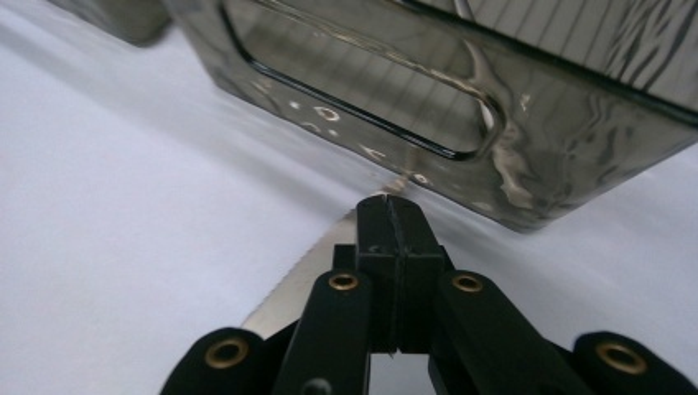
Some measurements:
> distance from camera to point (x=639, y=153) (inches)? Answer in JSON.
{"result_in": 2.7}
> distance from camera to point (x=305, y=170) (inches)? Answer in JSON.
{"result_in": 5.5}
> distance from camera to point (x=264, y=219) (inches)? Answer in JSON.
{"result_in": 5.2}
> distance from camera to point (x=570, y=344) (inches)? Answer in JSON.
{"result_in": 4.4}
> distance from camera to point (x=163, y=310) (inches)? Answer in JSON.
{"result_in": 4.9}
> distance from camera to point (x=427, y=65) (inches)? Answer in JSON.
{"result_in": 3.0}
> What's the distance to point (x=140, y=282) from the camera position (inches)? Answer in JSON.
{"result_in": 5.0}
